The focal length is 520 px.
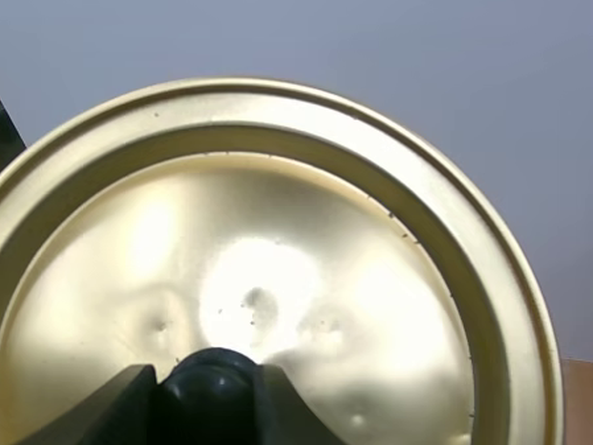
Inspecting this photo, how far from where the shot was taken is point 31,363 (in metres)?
0.148

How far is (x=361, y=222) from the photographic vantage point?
0.161m

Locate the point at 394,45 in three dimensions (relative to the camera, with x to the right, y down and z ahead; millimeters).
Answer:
(73, -134, 404)

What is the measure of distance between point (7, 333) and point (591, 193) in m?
0.454

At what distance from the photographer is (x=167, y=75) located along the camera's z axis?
454 mm

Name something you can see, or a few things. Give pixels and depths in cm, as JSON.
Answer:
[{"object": "single black knob", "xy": [208, 413], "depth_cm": 11.3}]

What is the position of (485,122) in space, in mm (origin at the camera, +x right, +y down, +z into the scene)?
(150, -80, 427)

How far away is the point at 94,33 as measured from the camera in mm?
441

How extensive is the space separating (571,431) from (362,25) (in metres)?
0.435

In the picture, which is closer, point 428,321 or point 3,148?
point 428,321

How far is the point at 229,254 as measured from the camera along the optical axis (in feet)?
0.514

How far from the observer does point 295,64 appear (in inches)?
16.82

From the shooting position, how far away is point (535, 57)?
391mm

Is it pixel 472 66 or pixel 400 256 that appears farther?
pixel 472 66

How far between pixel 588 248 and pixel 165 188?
0.449 meters

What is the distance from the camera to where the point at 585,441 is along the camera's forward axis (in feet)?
1.652

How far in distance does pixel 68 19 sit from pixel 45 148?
1.126 feet

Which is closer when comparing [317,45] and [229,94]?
[229,94]
